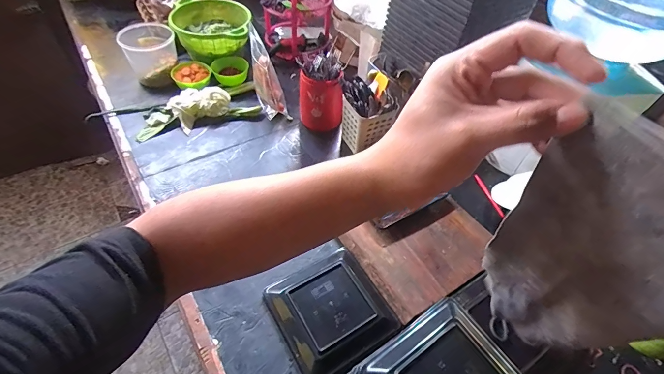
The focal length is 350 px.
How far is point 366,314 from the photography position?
632 millimetres

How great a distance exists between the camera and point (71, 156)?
2.053 m

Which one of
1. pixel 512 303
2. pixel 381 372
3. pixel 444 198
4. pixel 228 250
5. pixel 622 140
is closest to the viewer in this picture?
pixel 622 140

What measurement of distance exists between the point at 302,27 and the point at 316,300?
3.146 feet

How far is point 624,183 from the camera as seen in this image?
0.651ft

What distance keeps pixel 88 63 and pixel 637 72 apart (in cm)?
151.0

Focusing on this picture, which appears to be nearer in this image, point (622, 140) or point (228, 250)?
point (622, 140)

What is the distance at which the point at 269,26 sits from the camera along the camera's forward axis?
1203mm

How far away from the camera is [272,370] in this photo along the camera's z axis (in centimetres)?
59.2

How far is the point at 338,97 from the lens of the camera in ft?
2.963

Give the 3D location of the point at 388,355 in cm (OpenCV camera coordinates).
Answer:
(8.3, 24.7, 50.8)

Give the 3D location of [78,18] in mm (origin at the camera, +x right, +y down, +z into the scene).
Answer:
(-1045, -694, 1431)

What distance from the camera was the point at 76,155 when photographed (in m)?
2.038

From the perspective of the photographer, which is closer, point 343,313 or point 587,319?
point 587,319

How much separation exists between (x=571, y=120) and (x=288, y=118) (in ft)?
2.780

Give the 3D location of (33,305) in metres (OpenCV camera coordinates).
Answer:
(-0.208, 0.083, 0.241)

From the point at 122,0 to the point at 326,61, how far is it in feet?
3.550

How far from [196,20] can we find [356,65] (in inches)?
21.44

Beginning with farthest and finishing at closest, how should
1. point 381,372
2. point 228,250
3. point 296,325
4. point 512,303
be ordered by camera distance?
point 296,325
point 381,372
point 512,303
point 228,250

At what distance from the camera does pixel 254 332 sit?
0.629m

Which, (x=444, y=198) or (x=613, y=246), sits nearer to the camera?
(x=613, y=246)

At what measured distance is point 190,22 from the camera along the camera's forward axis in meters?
1.129

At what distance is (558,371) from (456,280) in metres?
0.209
